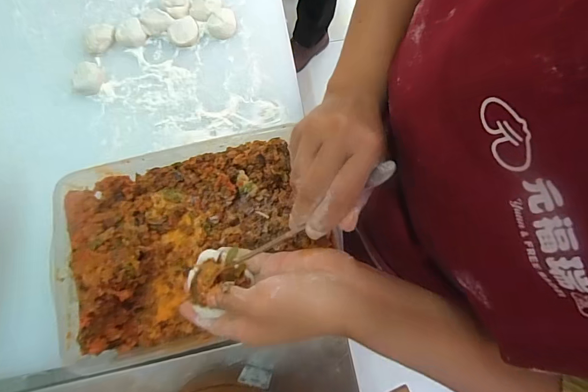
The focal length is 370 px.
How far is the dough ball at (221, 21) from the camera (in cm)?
53.0
